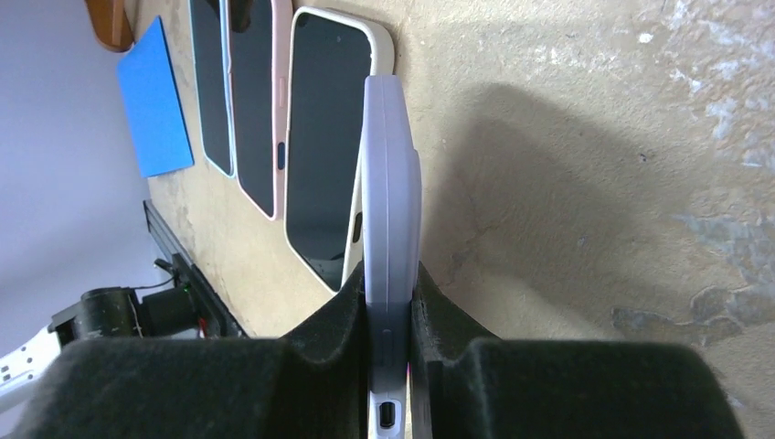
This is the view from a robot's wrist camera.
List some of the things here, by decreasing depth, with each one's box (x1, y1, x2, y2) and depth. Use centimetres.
blue sheet: [117, 17, 194, 177], 49.5 cm
white smartphone: [189, 0, 235, 177], 31.3 cm
pink smartphone: [221, 0, 292, 220], 23.7 cm
white smartphone: [284, 6, 395, 293], 18.8 cm
white smartphone: [361, 76, 422, 438], 8.4 cm

